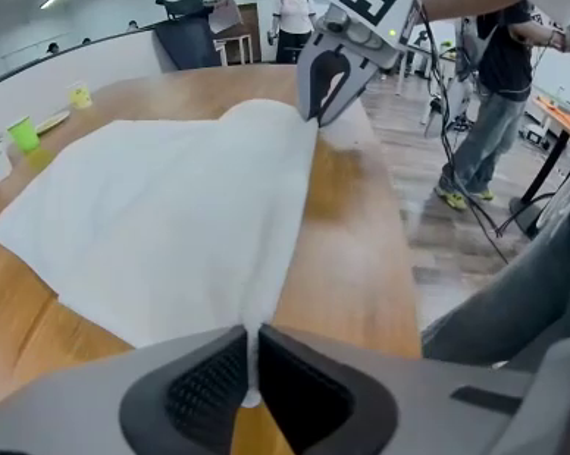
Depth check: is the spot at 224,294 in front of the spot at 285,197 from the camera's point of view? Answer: Yes
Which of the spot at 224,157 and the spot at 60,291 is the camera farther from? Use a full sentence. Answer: Of the spot at 224,157 and the spot at 60,291, the one farther from the camera is the spot at 224,157.
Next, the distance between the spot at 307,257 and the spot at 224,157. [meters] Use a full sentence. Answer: The spot at 307,257 and the spot at 224,157 sit about 0.125 m from each other.
